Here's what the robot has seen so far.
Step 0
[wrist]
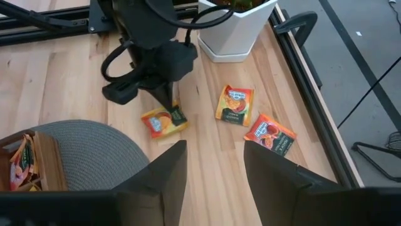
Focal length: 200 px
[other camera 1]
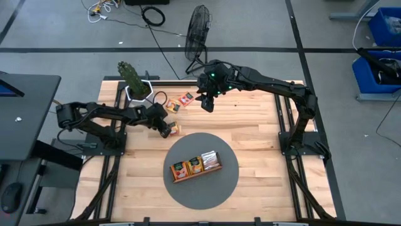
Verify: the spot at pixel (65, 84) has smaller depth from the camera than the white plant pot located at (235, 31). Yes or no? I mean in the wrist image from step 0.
no
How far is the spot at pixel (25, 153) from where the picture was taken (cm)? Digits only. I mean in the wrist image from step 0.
30.8
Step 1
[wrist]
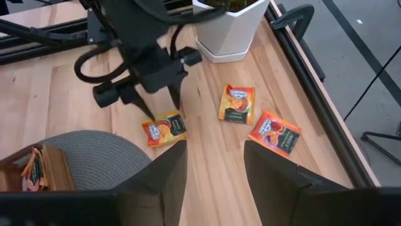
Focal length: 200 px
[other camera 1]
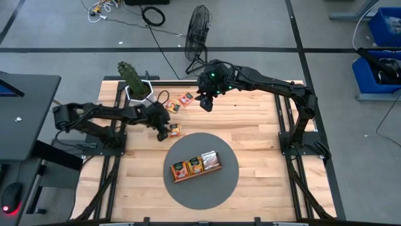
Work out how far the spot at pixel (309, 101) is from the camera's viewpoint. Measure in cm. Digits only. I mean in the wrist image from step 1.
39.2
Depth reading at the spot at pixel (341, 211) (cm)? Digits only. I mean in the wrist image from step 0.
4.5
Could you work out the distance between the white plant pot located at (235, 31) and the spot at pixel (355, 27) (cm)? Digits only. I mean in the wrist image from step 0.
177.3
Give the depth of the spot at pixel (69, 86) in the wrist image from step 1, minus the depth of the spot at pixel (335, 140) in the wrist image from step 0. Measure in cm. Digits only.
10.3
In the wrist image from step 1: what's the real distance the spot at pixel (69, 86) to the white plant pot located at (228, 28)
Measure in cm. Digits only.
36.7
